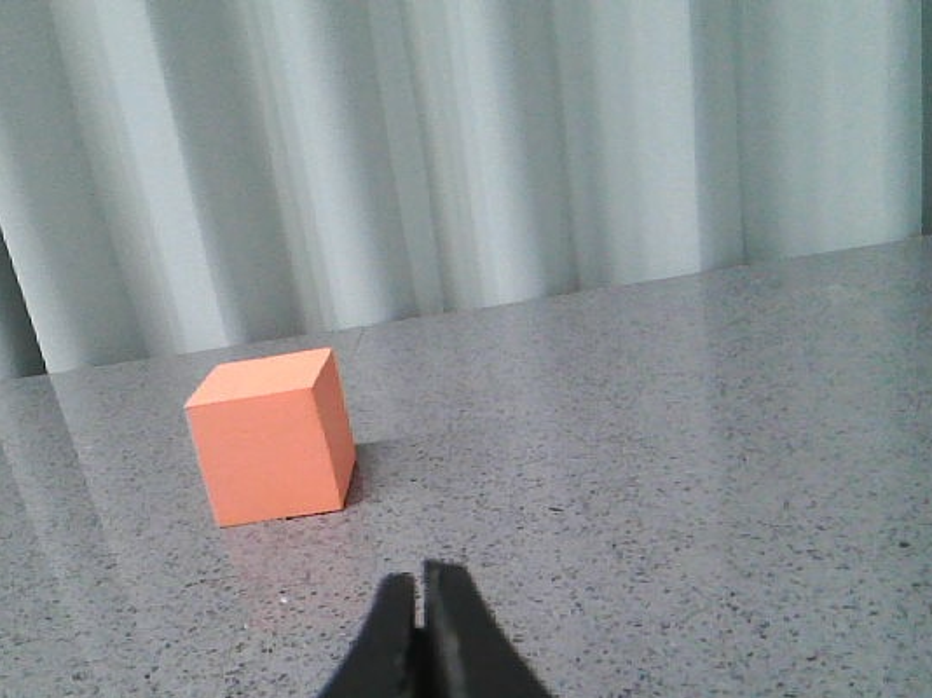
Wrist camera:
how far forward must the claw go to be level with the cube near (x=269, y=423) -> 25.7 centimeters
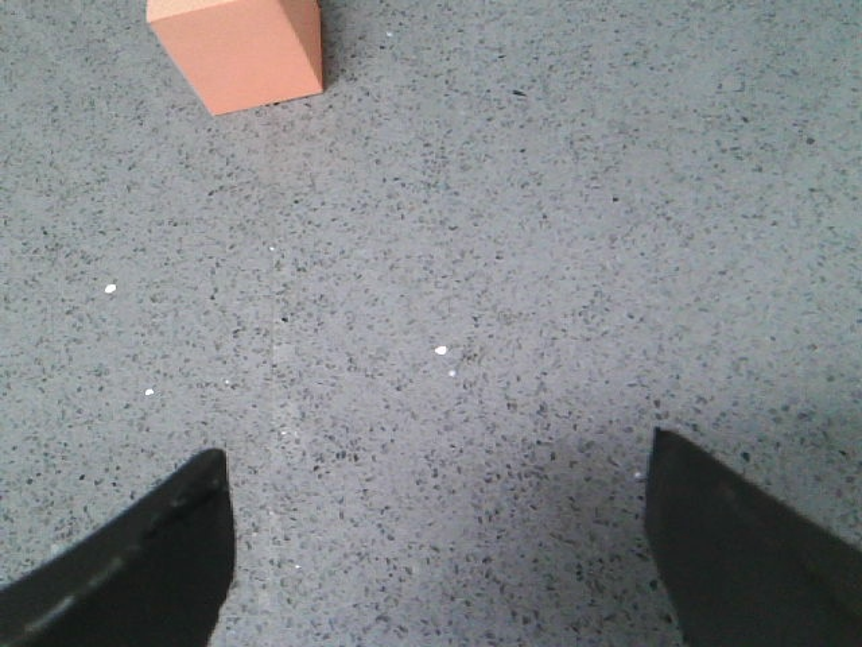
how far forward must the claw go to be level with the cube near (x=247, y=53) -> 23.3 centimeters
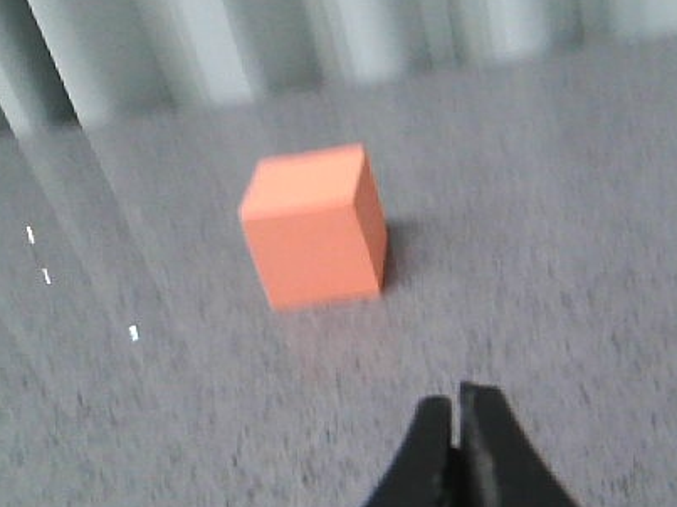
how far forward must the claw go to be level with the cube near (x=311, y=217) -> 29.1 centimeters
